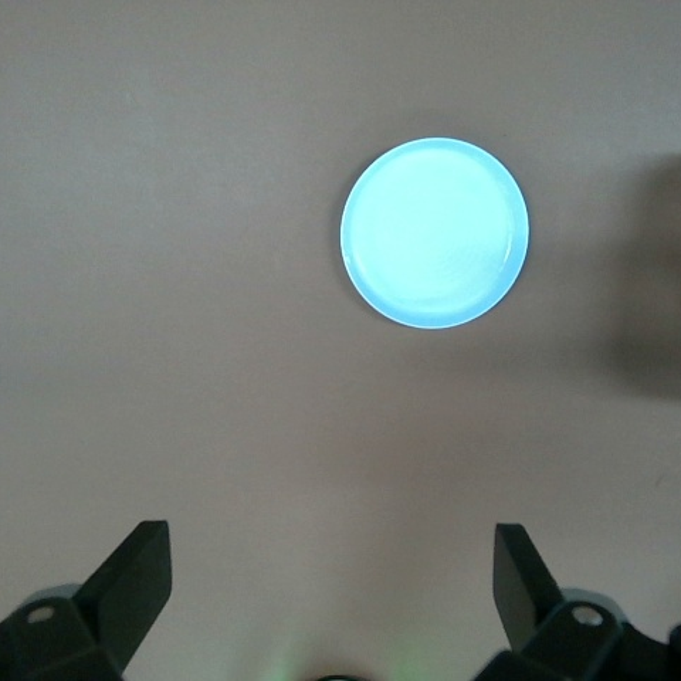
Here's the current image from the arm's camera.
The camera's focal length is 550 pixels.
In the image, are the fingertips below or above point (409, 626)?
above
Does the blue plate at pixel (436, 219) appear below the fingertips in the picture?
no
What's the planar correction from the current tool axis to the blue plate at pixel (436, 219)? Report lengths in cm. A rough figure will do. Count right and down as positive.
+8, -16
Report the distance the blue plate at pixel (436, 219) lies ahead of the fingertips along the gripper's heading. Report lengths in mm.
406
